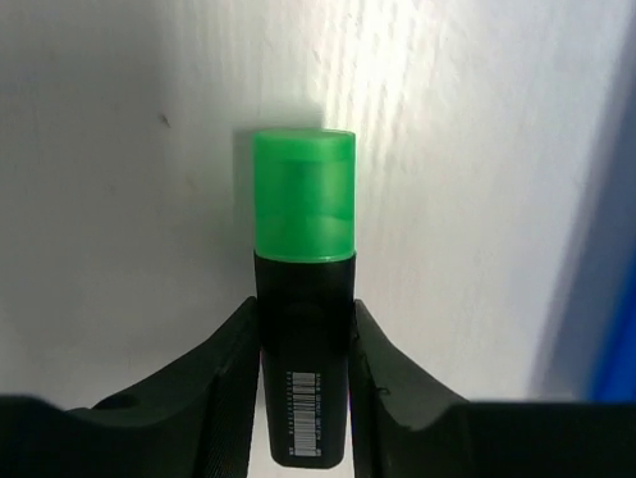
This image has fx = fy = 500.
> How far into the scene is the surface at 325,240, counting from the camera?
Maybe 12.5 cm.
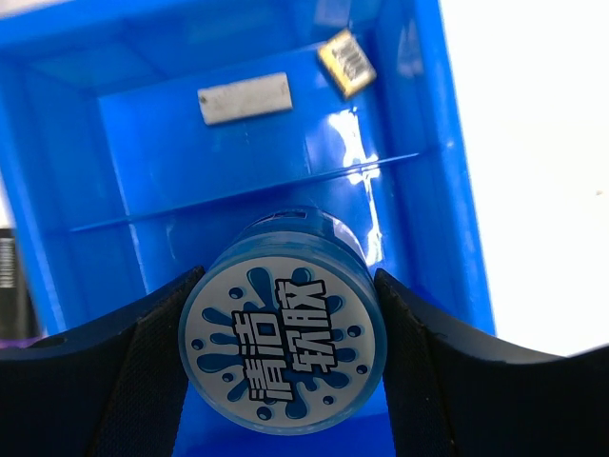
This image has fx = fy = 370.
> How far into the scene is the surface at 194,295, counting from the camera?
Maybe 10.7 cm.
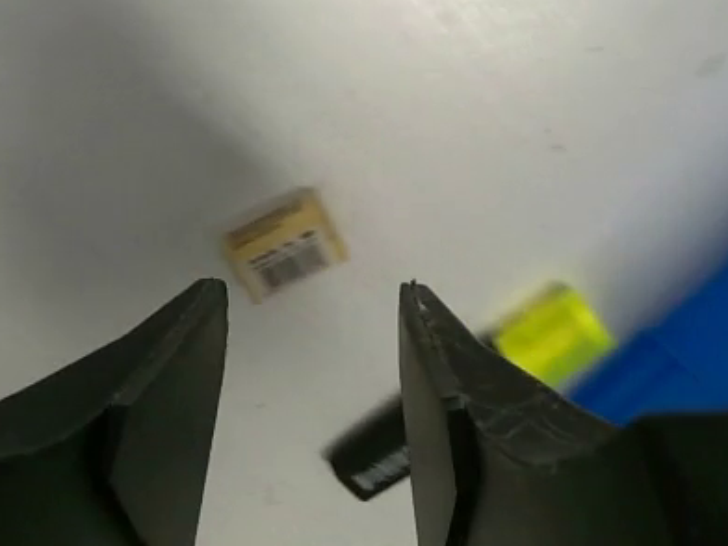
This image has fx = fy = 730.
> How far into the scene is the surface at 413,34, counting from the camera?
Maybe 20.5 cm.
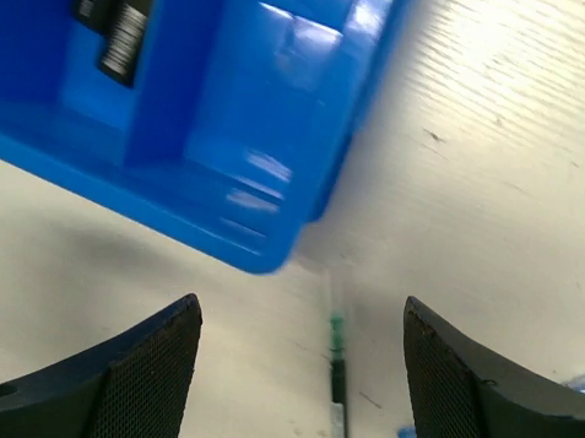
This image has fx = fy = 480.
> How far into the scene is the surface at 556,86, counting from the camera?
Maybe 21.8 cm.
